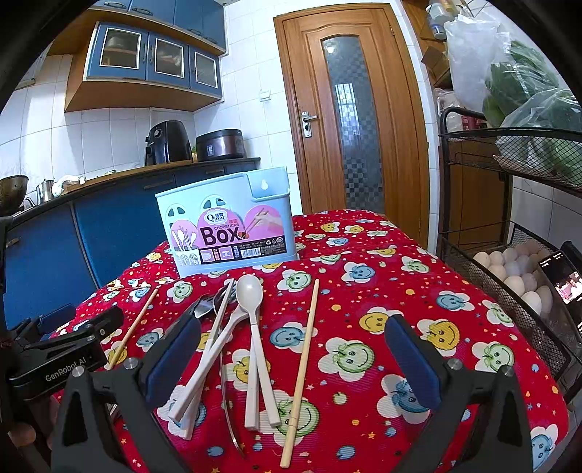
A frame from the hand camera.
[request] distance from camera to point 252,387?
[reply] 12.5cm
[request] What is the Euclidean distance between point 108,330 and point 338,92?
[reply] 153.1cm
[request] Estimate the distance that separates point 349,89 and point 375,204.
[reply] 78.4cm
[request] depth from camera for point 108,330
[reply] 12.1cm
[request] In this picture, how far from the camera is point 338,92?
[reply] 112.4cm
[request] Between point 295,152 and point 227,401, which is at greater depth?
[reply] point 295,152
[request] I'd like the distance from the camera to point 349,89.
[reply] 109.7cm
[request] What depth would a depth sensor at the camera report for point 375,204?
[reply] 136.1cm
